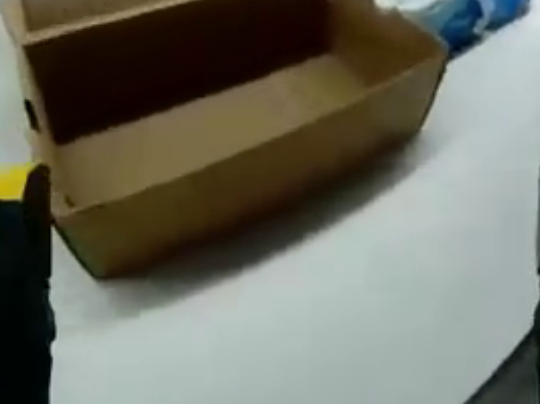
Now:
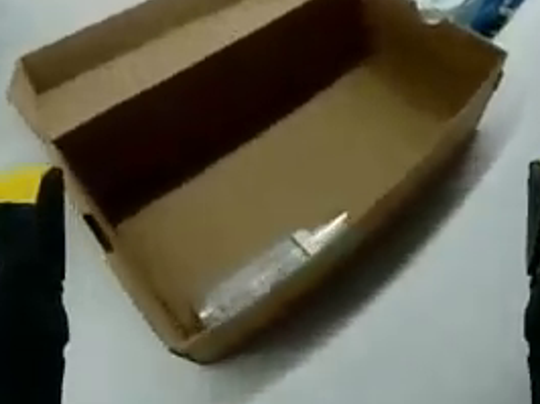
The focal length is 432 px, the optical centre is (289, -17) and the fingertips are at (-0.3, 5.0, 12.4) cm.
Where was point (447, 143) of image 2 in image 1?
[374, 123]
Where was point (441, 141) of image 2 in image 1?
[359, 103]
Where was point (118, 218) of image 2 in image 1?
[71, 136]
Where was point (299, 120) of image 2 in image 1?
[253, 87]
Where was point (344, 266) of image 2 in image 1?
[252, 213]
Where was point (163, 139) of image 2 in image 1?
[123, 72]
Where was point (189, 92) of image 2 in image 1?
[157, 38]
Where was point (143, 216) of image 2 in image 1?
[91, 138]
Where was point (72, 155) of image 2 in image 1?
[35, 61]
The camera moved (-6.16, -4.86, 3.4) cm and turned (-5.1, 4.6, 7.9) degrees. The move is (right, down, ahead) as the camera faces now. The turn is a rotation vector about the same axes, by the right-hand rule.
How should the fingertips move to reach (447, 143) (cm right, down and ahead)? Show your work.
In image 1: (374, 123)
Lens distortion: too large to triangulate
Estimated depth: about 25.8 cm
Right of the camera: about 10.5 cm
Down from the camera: about 10.6 cm
Offset = (right, down, depth) - fingertips = (10.5, 10.6, 25.8) - (-0.3, 5.0, 12.4) = (10.8, 5.6, 13.4) cm
Between the fingers? no
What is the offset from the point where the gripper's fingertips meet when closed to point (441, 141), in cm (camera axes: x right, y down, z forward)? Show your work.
In image 1: (359, 103)
Lens distortion: too large to triangulate
Estimated depth: about 24.0 cm
Right of the camera: about 9.3 cm
Down from the camera: about 9.6 cm
Offset = (right, down, depth) - fingertips = (9.3, 9.6, 24.0) - (-0.3, 5.0, 12.4) = (9.6, 4.6, 11.6) cm
Between the fingers? no
